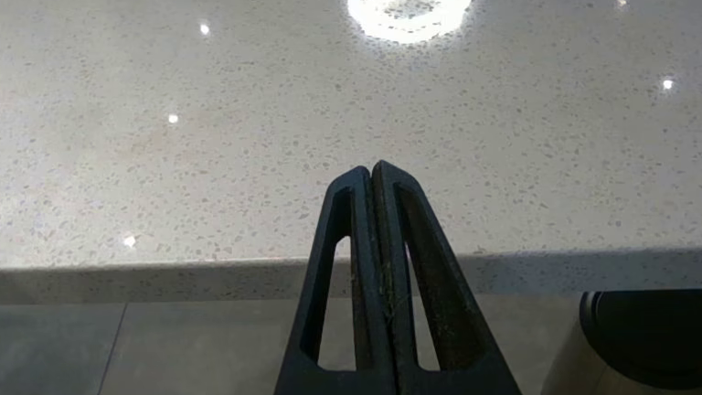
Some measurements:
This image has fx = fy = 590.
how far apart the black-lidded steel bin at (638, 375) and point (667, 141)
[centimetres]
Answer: roughly 56.5 cm
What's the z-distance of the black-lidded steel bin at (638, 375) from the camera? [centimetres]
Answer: roughly 79.7 cm
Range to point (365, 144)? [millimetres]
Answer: roughly 365 mm
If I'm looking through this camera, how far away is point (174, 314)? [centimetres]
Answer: roughly 125.0 cm
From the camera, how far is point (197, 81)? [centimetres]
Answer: roughly 42.9 cm
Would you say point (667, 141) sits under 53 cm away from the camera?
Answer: yes
